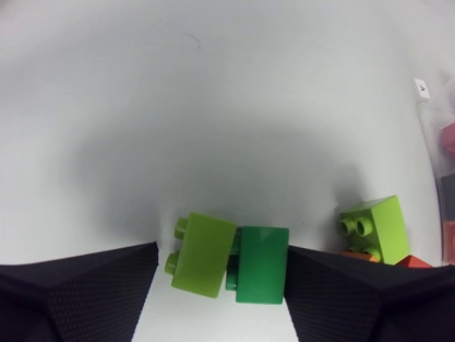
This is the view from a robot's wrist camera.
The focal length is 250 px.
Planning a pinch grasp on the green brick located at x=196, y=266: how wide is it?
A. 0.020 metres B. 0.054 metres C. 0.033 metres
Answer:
A. 0.020 metres
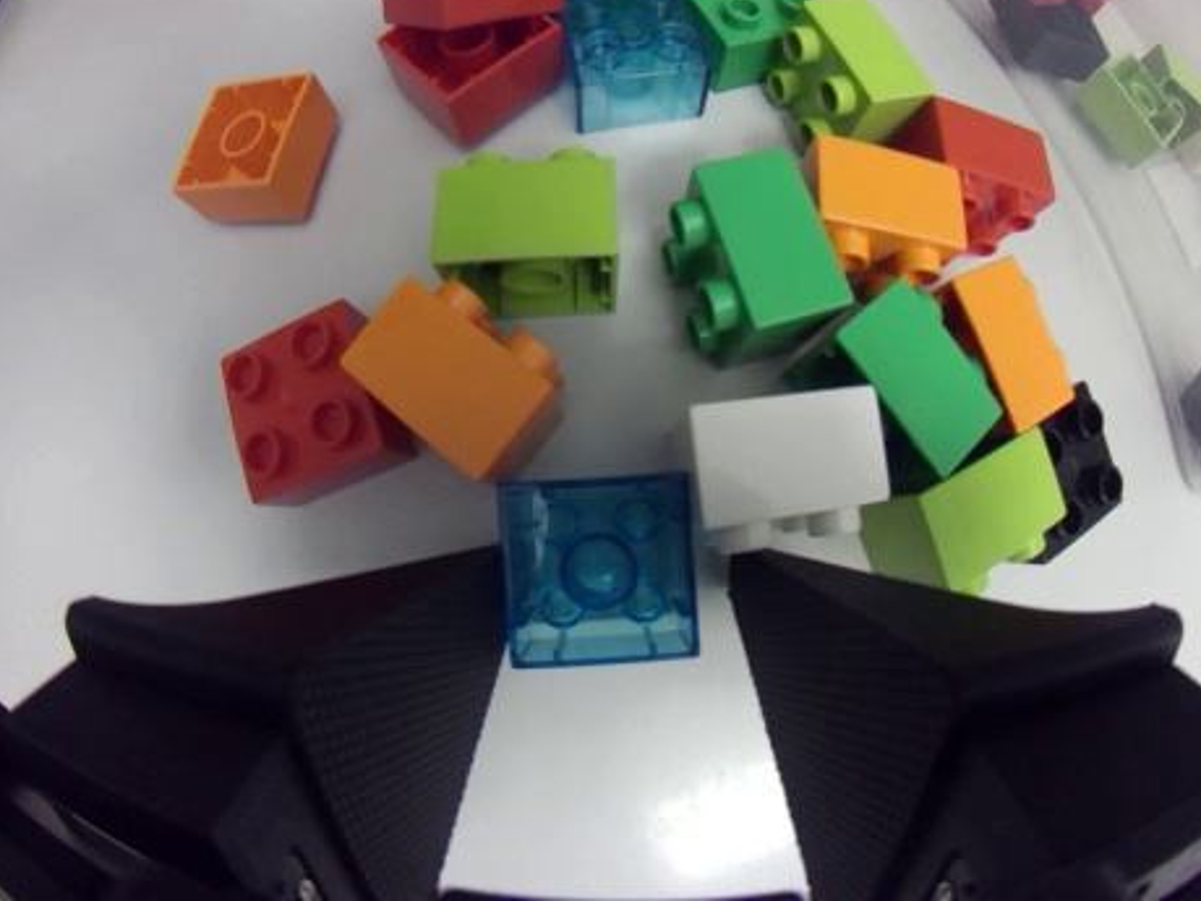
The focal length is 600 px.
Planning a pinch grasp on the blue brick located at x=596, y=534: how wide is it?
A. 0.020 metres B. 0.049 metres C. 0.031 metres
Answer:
C. 0.031 metres
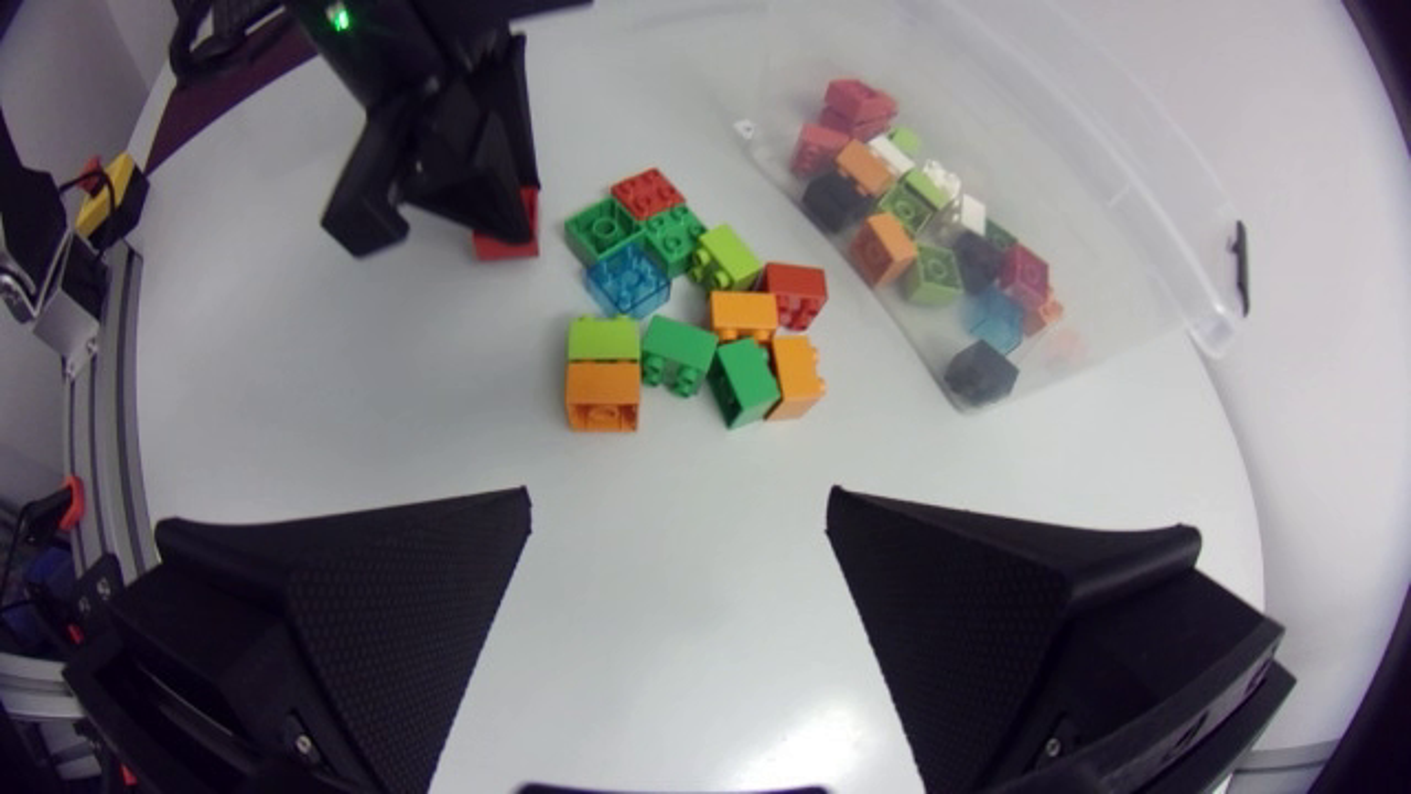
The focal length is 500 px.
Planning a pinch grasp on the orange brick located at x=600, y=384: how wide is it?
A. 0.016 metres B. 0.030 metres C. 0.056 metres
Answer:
B. 0.030 metres
